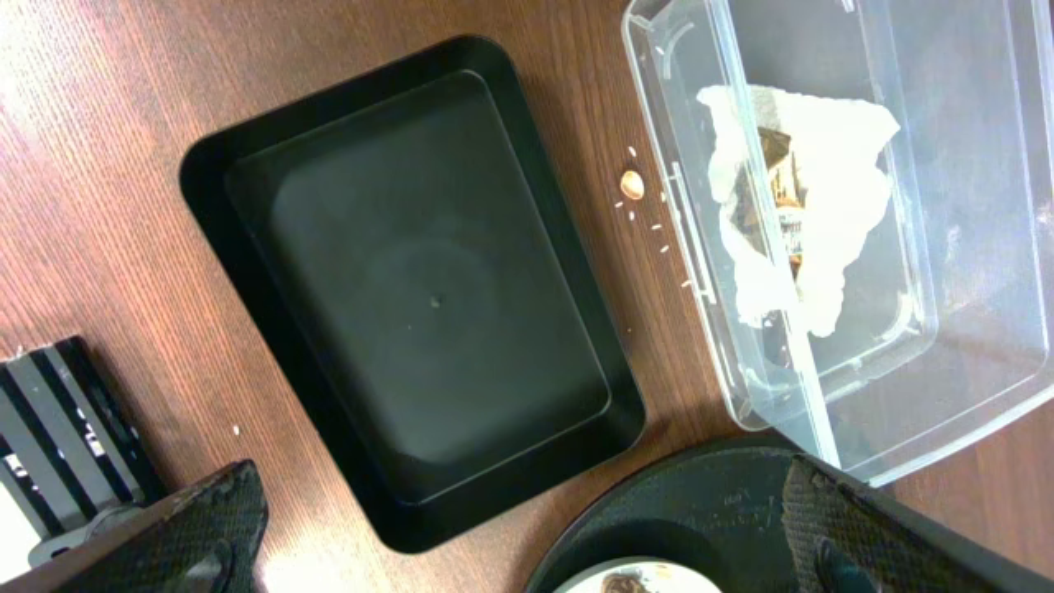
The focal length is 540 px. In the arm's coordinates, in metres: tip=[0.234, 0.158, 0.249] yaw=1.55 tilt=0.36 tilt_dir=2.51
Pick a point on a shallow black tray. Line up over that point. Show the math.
Shallow black tray: pixel (374, 198)
Where the gripper would land: (440, 286)
Offset right in the picture ≈ -0.040 m
Offset up in the picture ≈ 0.055 m
Picture right, in the arm's axes = (cos(yaw), sin(yaw)) = (cos(1.55), sin(1.55)) = (0.021, 1.000)
Picture up, in the arm's axes = (-sin(yaw), cos(yaw)) = (-1.000, 0.021)
Move = offset right * picture right + offset up * picture up = -0.040 * (0.021, 1.000) + 0.055 * (-1.000, 0.021) = (-0.056, -0.039) m
Target = tip + move = (0.234, 0.158) + (-0.056, -0.039) = (0.178, 0.119) m
Distance to move = sqrt((-0.056)^2 + (-0.039)^2) = 0.068 m
Already lined up (within 0.02 m)? 0.068 >= 0.02, so no
